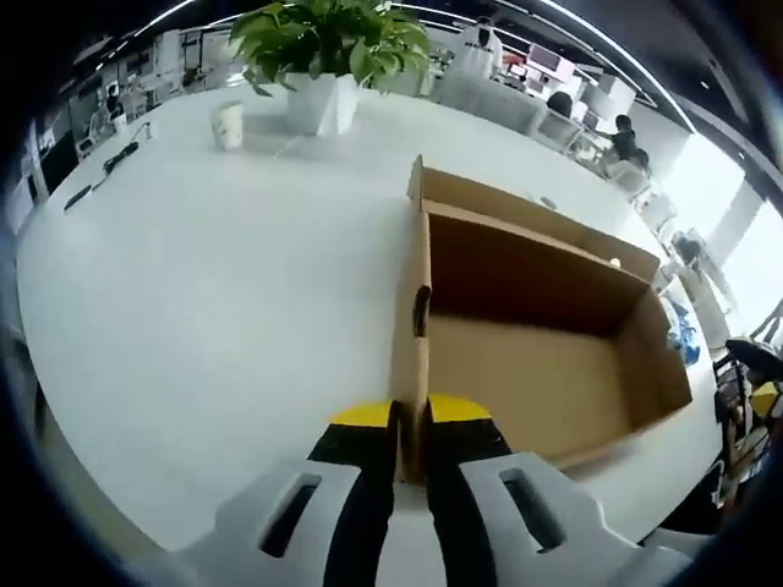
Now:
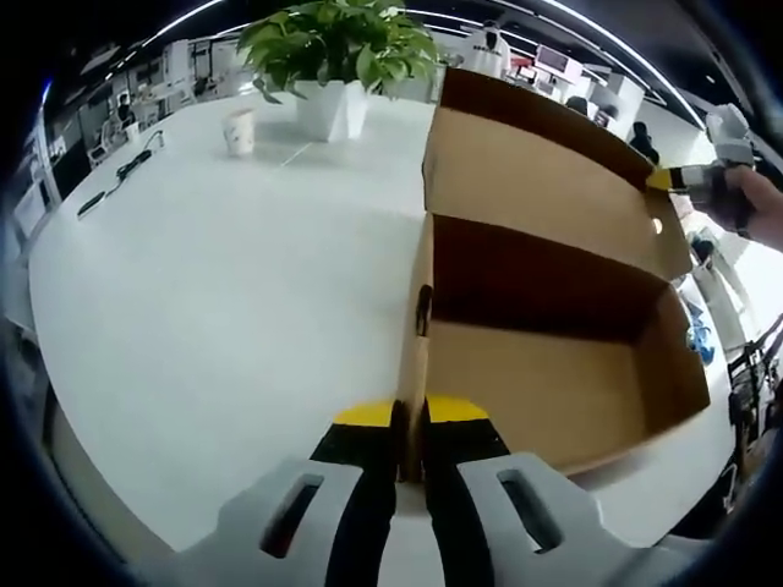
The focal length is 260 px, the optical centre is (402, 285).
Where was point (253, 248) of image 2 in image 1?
[243, 243]
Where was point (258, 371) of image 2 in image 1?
[250, 369]
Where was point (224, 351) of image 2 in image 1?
[215, 349]
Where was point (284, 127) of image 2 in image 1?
[273, 120]
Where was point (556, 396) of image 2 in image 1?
[548, 391]
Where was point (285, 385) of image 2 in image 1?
[278, 384]
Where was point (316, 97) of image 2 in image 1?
[306, 89]
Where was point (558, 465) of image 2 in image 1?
[551, 458]
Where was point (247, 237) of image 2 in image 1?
[236, 232]
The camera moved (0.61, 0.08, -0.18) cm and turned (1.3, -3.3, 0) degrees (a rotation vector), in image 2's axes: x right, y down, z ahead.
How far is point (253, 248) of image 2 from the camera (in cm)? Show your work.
Same point in image 1: (243, 243)
Lens distortion: too large to triangulate
Estimated depth ≈ 23.7 cm
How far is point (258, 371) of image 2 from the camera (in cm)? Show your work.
Same point in image 1: (250, 369)
Lens distortion: too large to triangulate
Estimated depth ≈ 16.5 cm
